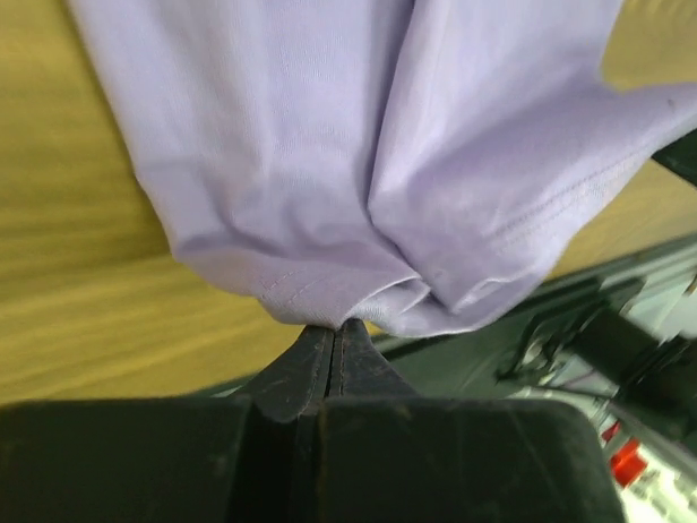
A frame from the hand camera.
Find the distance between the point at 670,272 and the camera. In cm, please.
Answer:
53.4 centimetres
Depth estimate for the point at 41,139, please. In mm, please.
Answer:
118 millimetres
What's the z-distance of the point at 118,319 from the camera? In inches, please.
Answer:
6.3 inches
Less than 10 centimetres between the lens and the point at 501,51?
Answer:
no
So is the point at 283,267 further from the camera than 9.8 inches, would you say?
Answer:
no
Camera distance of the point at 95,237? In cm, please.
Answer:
14.0 centimetres
